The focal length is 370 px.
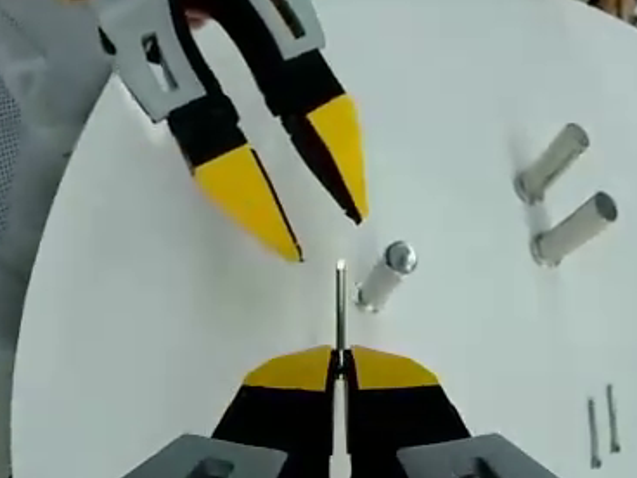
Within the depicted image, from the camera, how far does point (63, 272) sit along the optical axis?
7.23 inches

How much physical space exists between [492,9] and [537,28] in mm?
62

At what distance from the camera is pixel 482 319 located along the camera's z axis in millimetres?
192

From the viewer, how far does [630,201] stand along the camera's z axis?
9.28 inches

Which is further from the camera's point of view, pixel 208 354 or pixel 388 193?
pixel 388 193

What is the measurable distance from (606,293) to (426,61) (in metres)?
0.238

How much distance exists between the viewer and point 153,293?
0.186 meters

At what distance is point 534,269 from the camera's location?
207 millimetres

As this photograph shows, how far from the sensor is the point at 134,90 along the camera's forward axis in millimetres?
107

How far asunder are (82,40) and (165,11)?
20.4 centimetres

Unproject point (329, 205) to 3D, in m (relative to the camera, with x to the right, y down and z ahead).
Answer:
(0.007, -0.020, 0.215)

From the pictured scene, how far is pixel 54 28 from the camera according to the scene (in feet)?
0.664

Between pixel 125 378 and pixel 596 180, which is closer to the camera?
pixel 125 378

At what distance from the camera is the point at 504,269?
20.6 cm

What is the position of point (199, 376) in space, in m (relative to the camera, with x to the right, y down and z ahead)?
(-0.059, 0.071, 0.171)

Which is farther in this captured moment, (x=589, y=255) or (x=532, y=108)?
(x=532, y=108)

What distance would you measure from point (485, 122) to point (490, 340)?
0.542ft

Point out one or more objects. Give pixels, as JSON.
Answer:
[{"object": "cotter pin", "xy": [340, 303]}]
